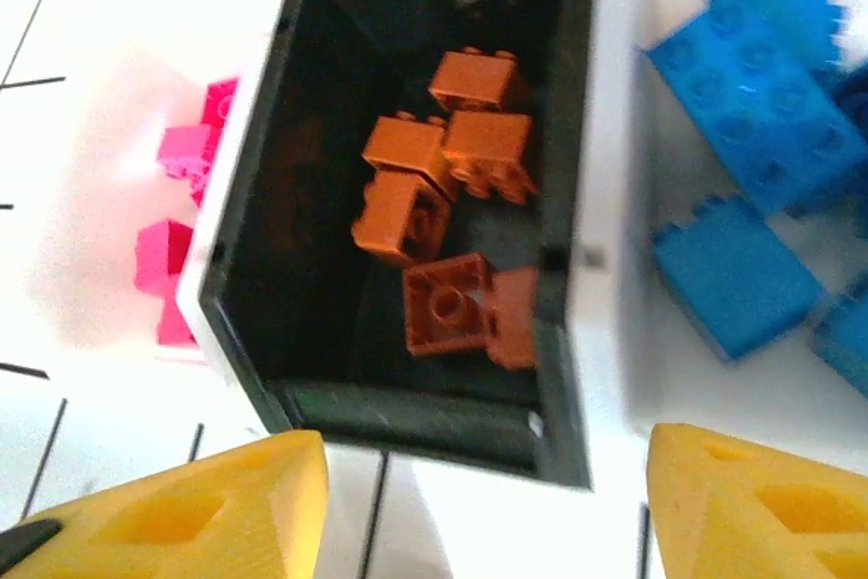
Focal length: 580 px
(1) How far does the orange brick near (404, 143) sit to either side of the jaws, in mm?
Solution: 29 millimeters left
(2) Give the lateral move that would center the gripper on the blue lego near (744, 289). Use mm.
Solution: 76 millimeters right
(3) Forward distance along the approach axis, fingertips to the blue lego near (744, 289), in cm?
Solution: roughly 7.5 centimeters
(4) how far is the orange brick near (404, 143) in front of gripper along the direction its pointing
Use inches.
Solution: roughly 6.2 inches
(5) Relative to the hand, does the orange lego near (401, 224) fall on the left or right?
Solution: left
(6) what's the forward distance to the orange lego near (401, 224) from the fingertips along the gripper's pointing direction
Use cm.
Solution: roughly 13.1 centimeters
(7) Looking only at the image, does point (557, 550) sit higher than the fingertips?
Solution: no
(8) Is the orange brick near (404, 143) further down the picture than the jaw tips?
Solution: no
